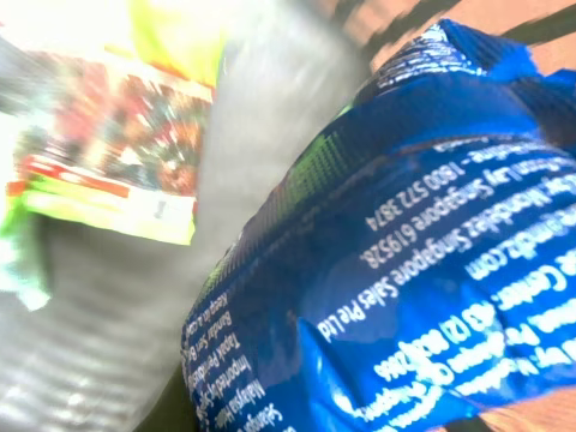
In the real scene, the point at column 127, row 317 and the point at column 511, row 293 are separated by 10.4 in, point to point.
Of the point at column 155, row 223 and the point at column 359, row 34, the more remote from the camera is the point at column 359, row 34.
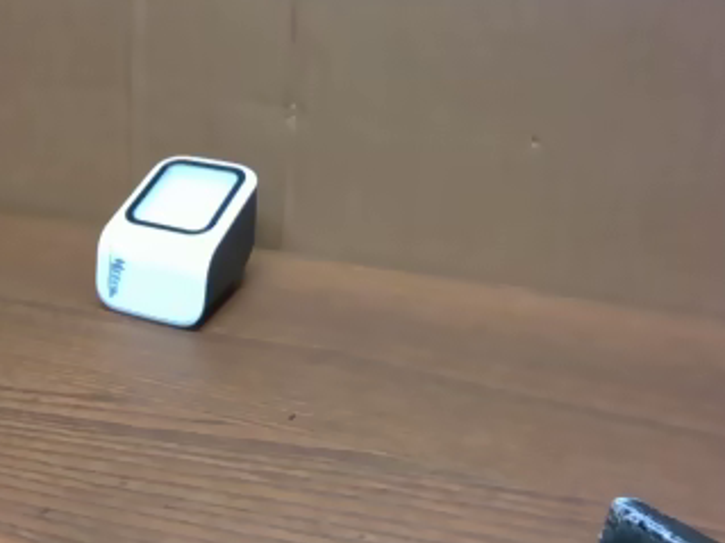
In the real scene, the point at column 428, row 396 and the point at column 255, row 144 are separated by 11.1 in, point to point.
Of the point at column 653, row 403 and the point at column 705, row 219, the more remote from the camera is the point at column 705, row 219.
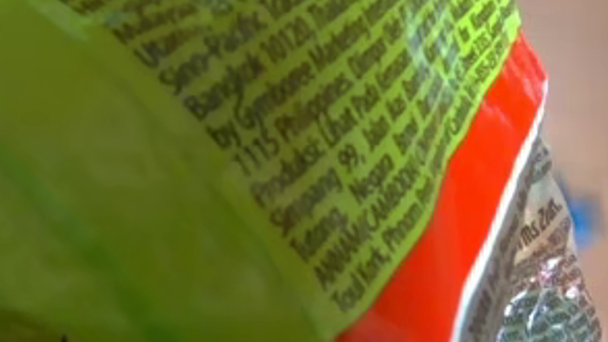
In the real scene, the point at column 598, row 173 and the point at column 270, row 316 are separated by 16.5 in, point to point.
